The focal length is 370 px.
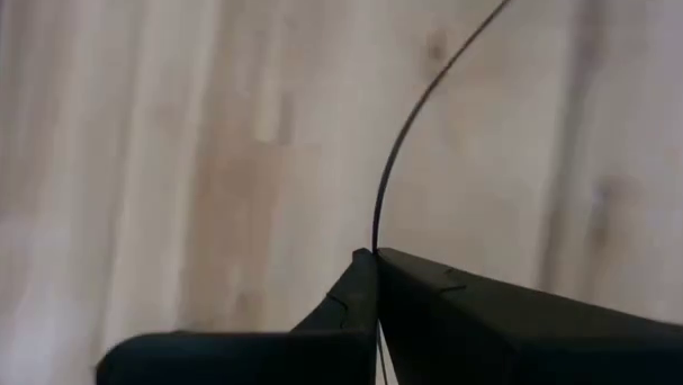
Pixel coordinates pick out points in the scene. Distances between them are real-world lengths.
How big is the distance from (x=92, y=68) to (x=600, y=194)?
27.7 centimetres

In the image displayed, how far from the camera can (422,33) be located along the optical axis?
0.158 meters

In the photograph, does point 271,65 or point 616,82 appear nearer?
point 616,82

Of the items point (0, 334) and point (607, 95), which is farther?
point (0, 334)

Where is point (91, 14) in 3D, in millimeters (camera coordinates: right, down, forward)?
(-156, -112, 228)

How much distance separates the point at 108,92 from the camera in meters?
0.220

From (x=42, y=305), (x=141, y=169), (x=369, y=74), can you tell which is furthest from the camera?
(x=42, y=305)

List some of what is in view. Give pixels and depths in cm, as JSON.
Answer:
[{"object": "thin dark ziptie", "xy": [391, 163], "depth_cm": 15.9}]

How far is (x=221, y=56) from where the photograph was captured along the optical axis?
0.193 meters

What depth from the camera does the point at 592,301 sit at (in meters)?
0.131

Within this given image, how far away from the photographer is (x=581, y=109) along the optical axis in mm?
136

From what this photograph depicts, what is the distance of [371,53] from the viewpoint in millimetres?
165

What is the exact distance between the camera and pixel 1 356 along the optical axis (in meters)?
0.244

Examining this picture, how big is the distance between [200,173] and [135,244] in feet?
0.196

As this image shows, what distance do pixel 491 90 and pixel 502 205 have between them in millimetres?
46

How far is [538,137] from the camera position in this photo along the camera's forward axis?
14.0 cm

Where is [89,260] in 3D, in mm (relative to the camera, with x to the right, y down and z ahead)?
(-152, 41, 217)

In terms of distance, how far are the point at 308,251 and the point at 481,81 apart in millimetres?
104
